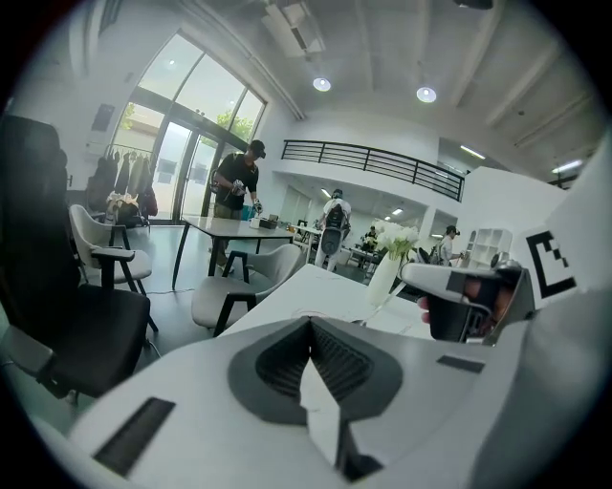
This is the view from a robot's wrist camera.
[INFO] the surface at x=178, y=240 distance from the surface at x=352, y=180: 4.35 metres.
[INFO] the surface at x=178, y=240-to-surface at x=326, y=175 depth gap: 1.84 metres.
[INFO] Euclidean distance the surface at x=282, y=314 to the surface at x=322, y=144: 5.09 metres.
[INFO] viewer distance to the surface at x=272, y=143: 4.05 metres.
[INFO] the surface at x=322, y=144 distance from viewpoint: 4.06 metres.
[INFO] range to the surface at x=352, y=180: 3.74 metres.
